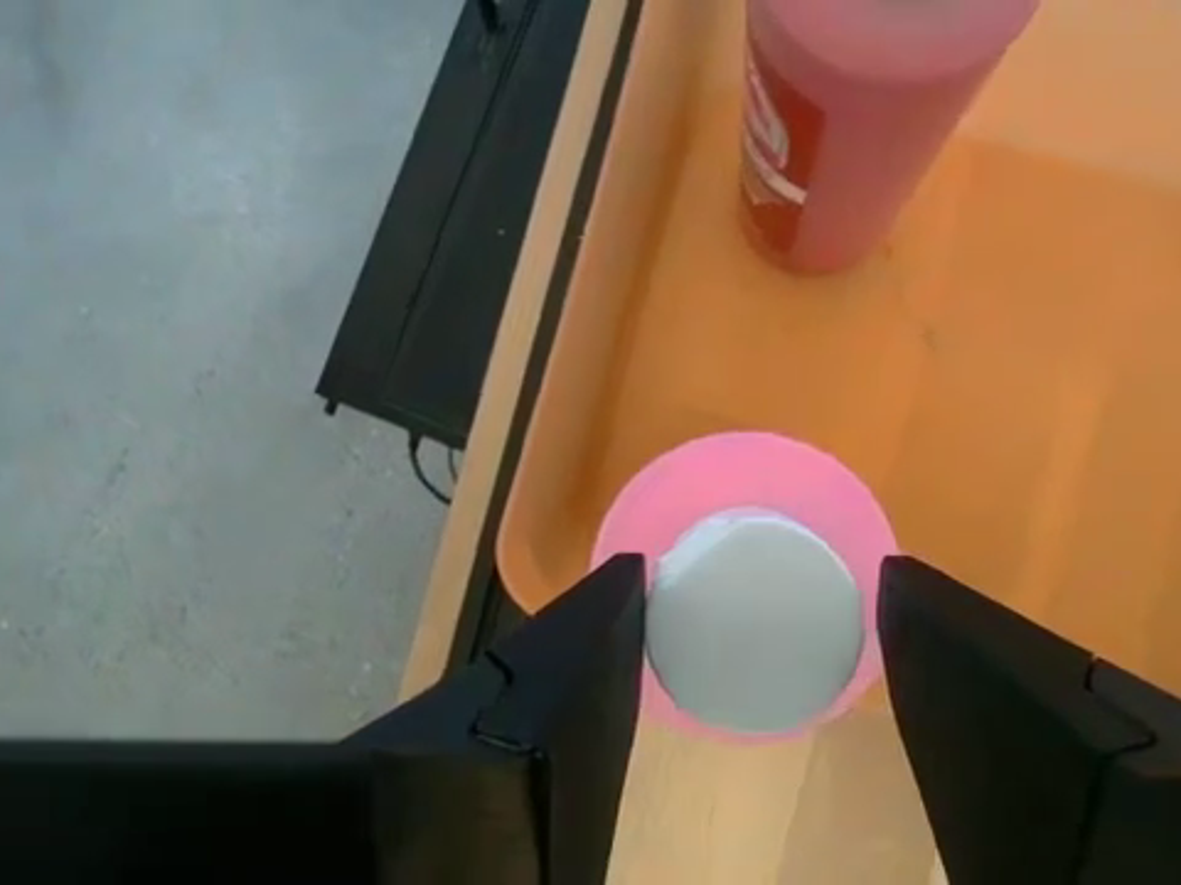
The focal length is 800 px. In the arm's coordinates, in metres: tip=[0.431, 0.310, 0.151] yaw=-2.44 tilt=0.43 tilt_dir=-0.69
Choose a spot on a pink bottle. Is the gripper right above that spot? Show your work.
Pink bottle: at (749, 613)
Where the gripper would land: (760, 589)
Offset right in the image ≈ -0.001 m
Offset up in the image ≈ -0.002 m
Image right, in the arm's axes = (cos(yaw), sin(yaw)) = (cos(-2.44), sin(-2.44)) = (-0.764, -0.645)
Image up, in the arm's axes = (-sin(yaw), cos(yaw)) = (0.645, -0.764)
Move = offset right × image right + offset up × image up = -0.001 × (-0.764, -0.645) + (-0.002) × (0.645, -0.764) = (-0.001, 0.002) m
Target = tip + move = (0.431, 0.310) + (-0.001, 0.002) = (0.430, 0.312) m
Distance to move = √((-0.001)² + 0.002²) = 0.002 m
Lined up (within 0.02 m)? 0.002 < 0.02, so yes
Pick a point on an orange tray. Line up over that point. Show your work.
Orange tray: at (1172, 320)
Where the gripper would land: (760, 589)
Offset right in the image ≈ 0.133 m
Offset up in the image ≈ 0.071 m
Image right, in the arm's axes = (cos(yaw), sin(yaw)) = (cos(-2.44), sin(-2.44)) = (-0.764, -0.645)
Image up, in the arm's axes = (-sin(yaw), cos(yaw)) = (0.645, -0.764)
Move = offset right × image right + offset up × image up = 0.133 × (-0.764, -0.645) + 0.071 × (0.645, -0.764) = (-0.056, -0.140) m
Target = tip + move = (0.431, 0.310) + (-0.056, -0.140) = (0.375, 0.170) m
Distance to move = √((-0.056)² + (-0.140)²) = 0.151 m
Lined up before moving (within 0.02 m)? 0.151 ≥ 0.02, so no
